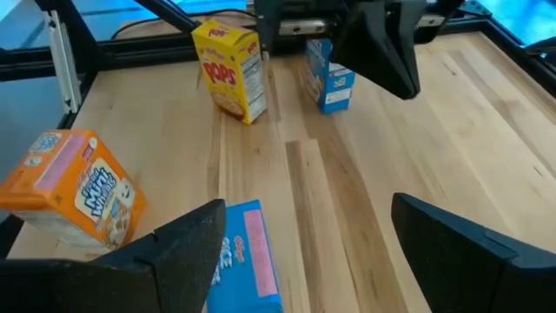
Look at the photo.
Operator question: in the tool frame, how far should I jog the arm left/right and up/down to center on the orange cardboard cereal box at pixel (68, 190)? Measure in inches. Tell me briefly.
Shift 7.1in left and 1.8in down.
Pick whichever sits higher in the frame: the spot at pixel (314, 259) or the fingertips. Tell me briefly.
In the frame, the fingertips appear higher than the spot at pixel (314, 259).
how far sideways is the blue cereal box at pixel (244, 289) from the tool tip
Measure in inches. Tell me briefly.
My estimate is 1.3in left.
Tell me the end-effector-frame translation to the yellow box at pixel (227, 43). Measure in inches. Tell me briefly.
You'd move 3.0in left, 2.6in up and 9.8in forward.
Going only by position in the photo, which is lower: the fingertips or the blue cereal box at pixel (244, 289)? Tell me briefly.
The blue cereal box at pixel (244, 289) is lower in the photo.
